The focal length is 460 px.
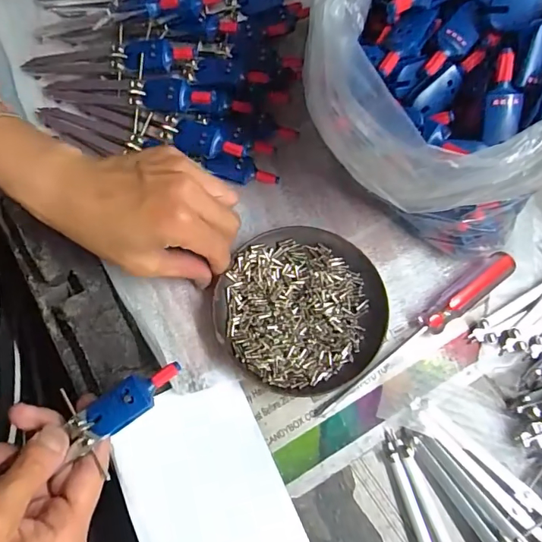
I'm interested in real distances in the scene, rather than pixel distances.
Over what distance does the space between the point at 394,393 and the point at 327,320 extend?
0.066 metres

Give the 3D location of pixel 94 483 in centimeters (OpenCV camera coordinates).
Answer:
(-9.7, 11.7, 25.4)

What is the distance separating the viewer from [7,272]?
0.525m

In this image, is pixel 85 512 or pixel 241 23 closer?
pixel 85 512

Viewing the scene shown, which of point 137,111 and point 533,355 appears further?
point 137,111

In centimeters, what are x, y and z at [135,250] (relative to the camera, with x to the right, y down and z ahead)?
(-8.2, -1.3, 28.0)

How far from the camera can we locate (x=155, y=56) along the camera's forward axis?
1.154 feet

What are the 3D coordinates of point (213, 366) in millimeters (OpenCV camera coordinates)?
(-40, 66, 320)

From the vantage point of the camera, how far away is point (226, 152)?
34.4 centimetres

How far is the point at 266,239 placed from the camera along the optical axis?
0.338 m

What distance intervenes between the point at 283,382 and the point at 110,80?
26.9 cm

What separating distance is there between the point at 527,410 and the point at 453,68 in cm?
22.4

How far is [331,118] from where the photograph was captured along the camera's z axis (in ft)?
0.944

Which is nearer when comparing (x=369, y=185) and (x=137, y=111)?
(x=369, y=185)

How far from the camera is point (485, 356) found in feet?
1.078

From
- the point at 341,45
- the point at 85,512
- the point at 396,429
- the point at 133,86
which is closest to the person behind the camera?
the point at 85,512

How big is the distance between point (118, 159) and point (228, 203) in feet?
0.244

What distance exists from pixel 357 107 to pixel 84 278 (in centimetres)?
21.1

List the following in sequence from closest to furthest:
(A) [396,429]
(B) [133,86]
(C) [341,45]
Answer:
(C) [341,45], (A) [396,429], (B) [133,86]

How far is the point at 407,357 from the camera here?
32.5 cm

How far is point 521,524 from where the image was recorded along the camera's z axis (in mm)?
282

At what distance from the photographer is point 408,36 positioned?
278 millimetres

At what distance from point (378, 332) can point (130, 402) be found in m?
0.167
